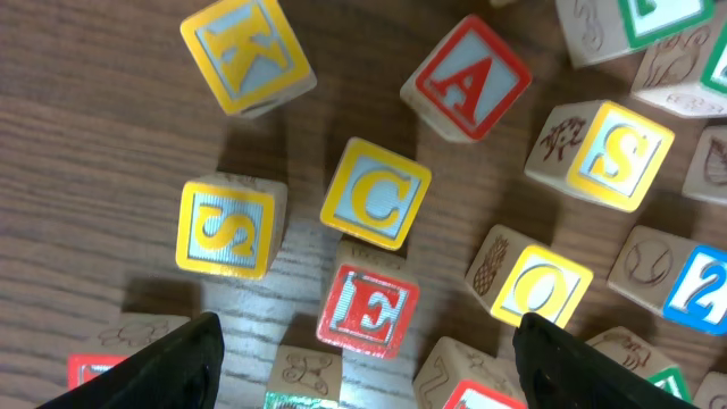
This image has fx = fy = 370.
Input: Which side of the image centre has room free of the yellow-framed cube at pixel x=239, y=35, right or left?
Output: right
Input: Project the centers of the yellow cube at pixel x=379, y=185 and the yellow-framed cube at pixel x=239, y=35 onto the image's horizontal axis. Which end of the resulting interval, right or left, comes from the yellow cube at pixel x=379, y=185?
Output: right
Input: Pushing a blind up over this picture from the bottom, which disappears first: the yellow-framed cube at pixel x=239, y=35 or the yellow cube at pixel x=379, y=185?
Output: the yellow cube
